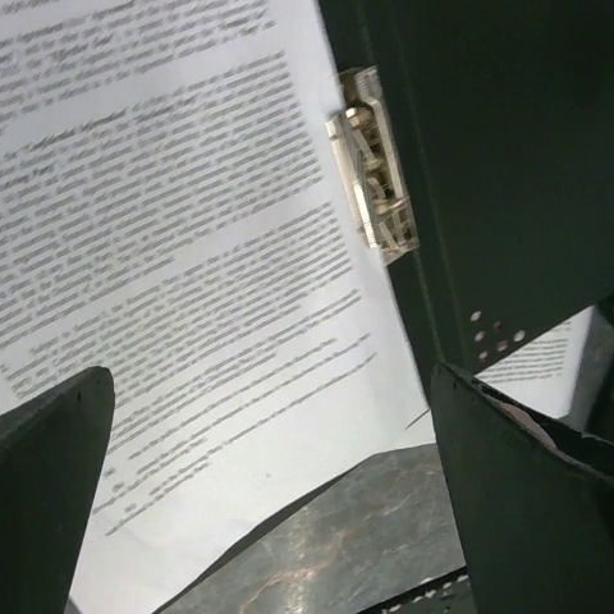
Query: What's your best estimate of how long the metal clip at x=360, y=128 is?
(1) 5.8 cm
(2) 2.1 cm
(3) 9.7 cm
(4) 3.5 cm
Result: (3)
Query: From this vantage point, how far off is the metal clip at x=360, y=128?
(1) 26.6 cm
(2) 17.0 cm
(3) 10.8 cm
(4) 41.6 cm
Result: (1)
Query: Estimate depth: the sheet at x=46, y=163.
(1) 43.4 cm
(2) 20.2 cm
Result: (2)
